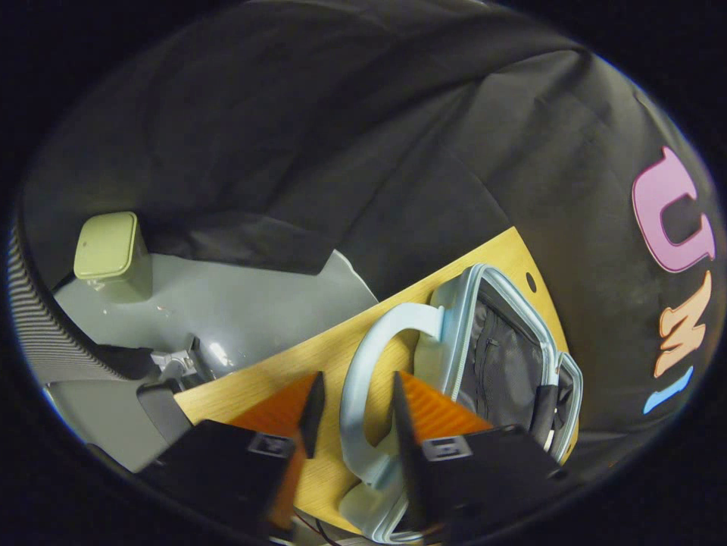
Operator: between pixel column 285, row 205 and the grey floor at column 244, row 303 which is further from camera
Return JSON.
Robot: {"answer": "grey floor at column 244, row 303"}
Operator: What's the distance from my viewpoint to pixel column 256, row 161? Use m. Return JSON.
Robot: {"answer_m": 0.495}
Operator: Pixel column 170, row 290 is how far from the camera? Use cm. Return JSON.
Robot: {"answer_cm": 74.3}
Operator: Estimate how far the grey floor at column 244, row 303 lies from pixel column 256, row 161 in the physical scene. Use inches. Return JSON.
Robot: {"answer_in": 25.4}
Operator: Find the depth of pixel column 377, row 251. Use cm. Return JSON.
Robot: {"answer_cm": 97.8}
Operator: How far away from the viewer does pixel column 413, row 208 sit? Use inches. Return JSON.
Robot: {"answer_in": 29.9}
